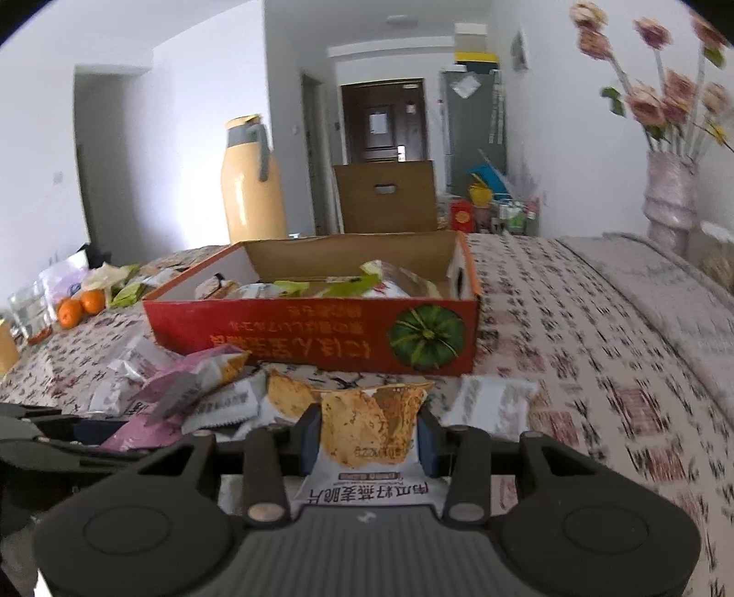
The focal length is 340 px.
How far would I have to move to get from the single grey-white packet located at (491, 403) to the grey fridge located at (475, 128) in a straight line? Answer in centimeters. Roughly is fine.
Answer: 313 cm.
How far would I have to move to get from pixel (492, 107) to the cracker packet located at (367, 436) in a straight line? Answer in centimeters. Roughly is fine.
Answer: 327 cm.
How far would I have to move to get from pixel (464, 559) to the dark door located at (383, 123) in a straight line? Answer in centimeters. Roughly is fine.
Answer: 517 cm.
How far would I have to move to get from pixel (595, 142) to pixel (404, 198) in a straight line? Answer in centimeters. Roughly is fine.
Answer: 82 cm.
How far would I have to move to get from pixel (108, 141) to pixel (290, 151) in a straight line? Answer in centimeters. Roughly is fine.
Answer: 233 cm.
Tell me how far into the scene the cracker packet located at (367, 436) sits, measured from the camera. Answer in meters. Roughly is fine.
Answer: 0.12 m.
